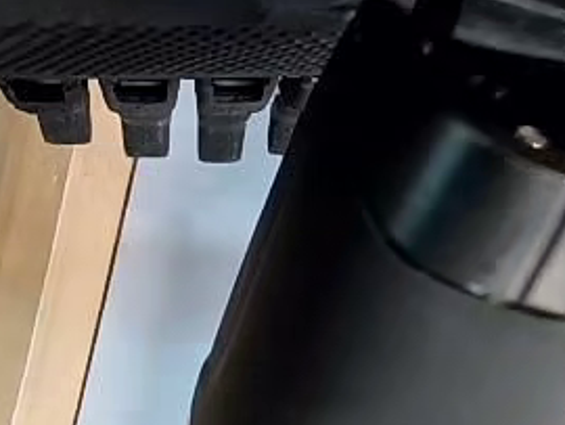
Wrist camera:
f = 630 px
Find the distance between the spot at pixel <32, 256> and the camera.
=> The range from the camera to the spot at pixel <32, 256> is 504mm.
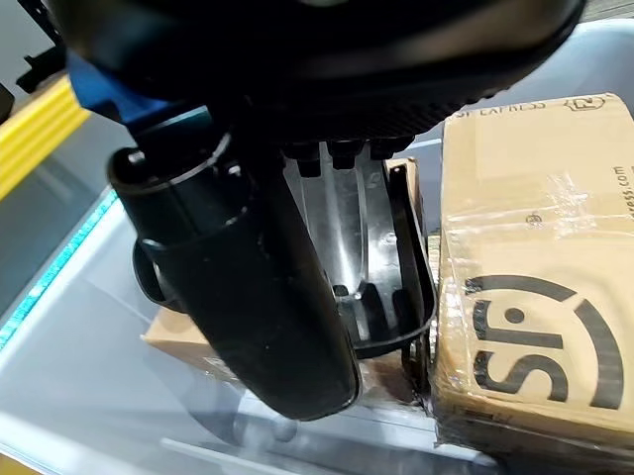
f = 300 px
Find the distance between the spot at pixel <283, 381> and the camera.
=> The range from the camera to the spot at pixel <283, 381> is 83mm.
